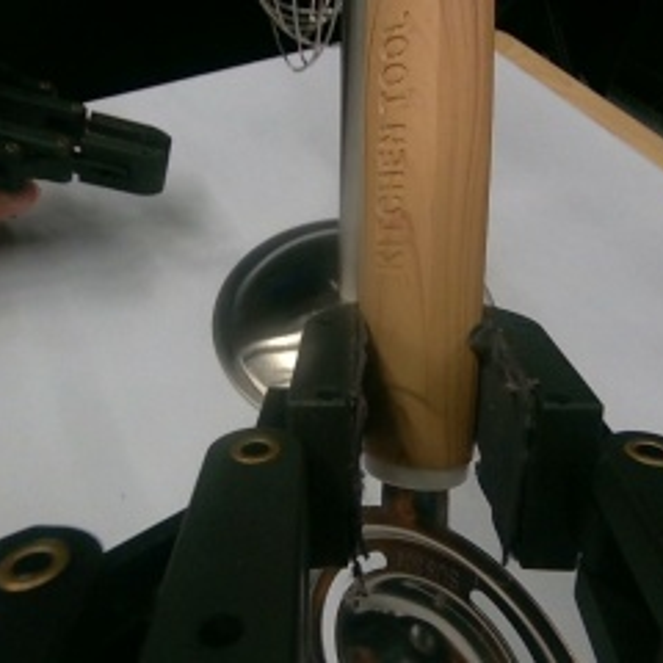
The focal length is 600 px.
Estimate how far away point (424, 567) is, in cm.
8.8
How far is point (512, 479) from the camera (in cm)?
8.0
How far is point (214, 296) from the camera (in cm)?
32.2
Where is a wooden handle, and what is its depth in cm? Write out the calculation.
Position in the image: (429, 34)
Endpoints: (364, 231), (485, 235)
Size in the image = √((485 - 364)² + (235 - 231)²) = 121 px
True size ≈ 1.9 cm
Depth = focal length × true size / size in the image = 600 × 1.9 / 121 = 9.4 cm
